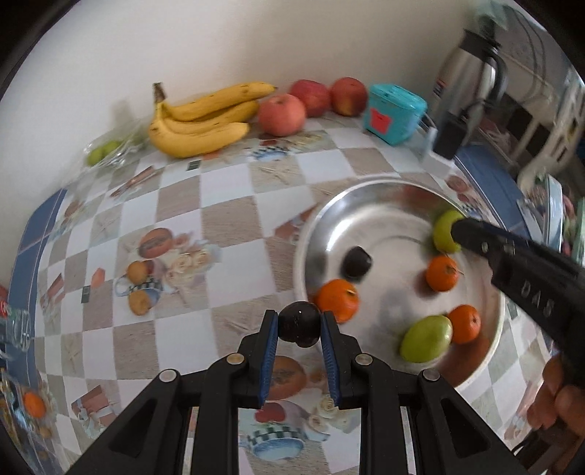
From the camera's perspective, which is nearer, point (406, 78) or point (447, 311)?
point (447, 311)

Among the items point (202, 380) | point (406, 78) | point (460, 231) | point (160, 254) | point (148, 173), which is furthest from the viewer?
point (406, 78)

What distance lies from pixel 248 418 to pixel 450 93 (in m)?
0.59

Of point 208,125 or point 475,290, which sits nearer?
point 475,290

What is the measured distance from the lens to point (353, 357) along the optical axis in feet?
0.26

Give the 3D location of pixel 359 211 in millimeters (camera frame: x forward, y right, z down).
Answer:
(236, 69, -50)

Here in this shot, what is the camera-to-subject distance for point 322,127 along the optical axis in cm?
32.9

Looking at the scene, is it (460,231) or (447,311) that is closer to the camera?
(460,231)

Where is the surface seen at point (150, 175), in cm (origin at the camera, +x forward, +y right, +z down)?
(28.4, -23.0, -12.9)

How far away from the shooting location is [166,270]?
0.21 meters

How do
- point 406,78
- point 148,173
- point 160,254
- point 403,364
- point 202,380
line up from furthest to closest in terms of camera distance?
point 406,78 → point 148,173 → point 160,254 → point 403,364 → point 202,380

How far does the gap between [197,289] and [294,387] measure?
13.0 centimetres

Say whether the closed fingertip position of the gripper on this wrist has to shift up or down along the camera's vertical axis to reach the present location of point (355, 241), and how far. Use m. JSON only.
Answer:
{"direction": "up", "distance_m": 0.051}

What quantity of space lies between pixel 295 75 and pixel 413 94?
227mm

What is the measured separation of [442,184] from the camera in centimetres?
27.7

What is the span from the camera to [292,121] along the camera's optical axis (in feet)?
0.93

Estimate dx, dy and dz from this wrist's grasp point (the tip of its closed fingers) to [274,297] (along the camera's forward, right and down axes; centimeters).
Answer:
(7.4, -2.0, 0.2)

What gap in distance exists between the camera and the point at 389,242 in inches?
9.06

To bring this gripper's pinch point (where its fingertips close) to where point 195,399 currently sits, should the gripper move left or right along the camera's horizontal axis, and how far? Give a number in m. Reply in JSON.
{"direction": "left", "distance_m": 0.035}

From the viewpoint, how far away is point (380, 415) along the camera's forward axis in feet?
0.16

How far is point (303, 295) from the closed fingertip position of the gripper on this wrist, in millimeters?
42

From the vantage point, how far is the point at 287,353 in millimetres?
182

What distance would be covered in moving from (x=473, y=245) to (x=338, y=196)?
13.8cm

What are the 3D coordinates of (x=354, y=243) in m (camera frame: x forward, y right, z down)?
(0.228, 0.060, -0.015)

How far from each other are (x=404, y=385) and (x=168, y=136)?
38.9 centimetres

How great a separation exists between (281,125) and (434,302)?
0.30 meters

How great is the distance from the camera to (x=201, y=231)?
236 millimetres
